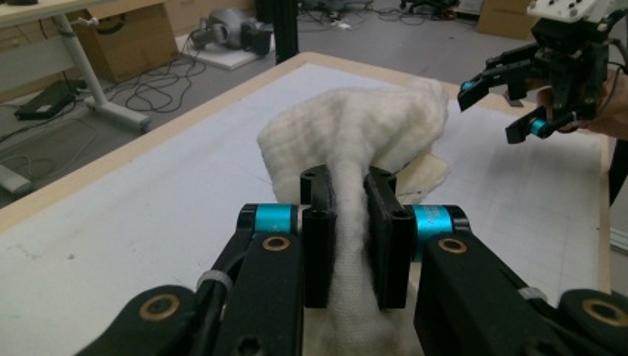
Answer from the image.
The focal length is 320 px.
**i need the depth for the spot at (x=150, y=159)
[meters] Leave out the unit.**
0.422

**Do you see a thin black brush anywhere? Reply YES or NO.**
NO.

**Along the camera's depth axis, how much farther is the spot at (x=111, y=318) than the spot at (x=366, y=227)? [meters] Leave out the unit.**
0.167

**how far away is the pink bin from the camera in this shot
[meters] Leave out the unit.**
Pink bin not found.

